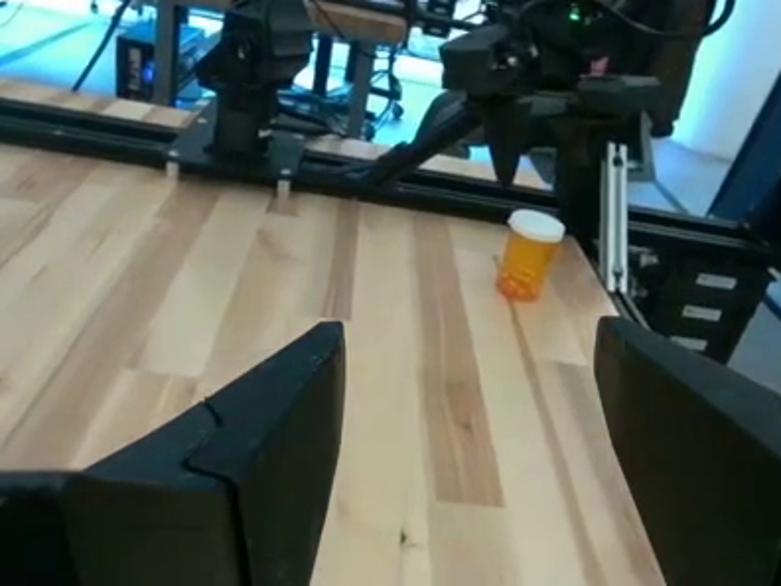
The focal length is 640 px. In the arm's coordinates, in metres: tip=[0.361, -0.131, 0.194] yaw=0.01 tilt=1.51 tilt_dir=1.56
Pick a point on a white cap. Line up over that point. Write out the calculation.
White cap: pixel (533, 223)
Where the gripper would land: below the image
Offset right in the image ~ 0.121 m
Offset up in the image ~ 0.398 m
Image right, in the arm's axes = (cos(yaw), sin(yaw)) = (cos(0.01), sin(0.01)) = (1.000, 0.010)
Image up, in the arm's axes = (-sin(yaw), cos(yaw)) = (-0.010, 1.000)
Move = offset right * image right + offset up * image up = 0.121 * (1.000, 0.010) + 0.398 * (-0.010, 1.000) = (0.117, 0.399) m
Target = tip + move = (0.361, -0.131) + (0.117, 0.399) = (0.478, 0.268) m
Distance to move = sqrt(0.117**2 + 0.399**2) = 0.416 m
Lined up already (within 0.02 m)? 0.416 >= 0.02, so no
